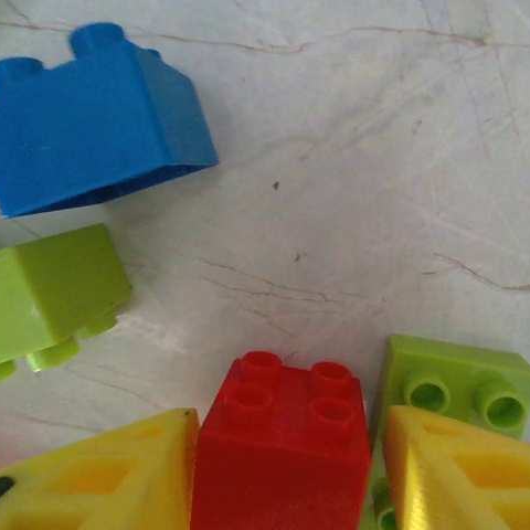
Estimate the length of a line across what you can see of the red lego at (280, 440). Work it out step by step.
Physical span ≈ 3.1 cm
Edge pixels: (198, 440), (367, 440)
Span in the image = 367 − 198 = 169 px
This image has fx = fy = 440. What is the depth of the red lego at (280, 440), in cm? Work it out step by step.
Depth = focal length × physical span / span in the image = 440 × 3.1 / 169 = 8.1 cm
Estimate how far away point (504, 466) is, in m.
0.070
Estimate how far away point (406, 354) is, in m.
0.094
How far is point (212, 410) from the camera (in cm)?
8.3
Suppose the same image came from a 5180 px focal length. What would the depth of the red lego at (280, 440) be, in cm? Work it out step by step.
Depth = focal length × physical span / span in the image = 5180 × 3.1 / 169 = 95.0 cm
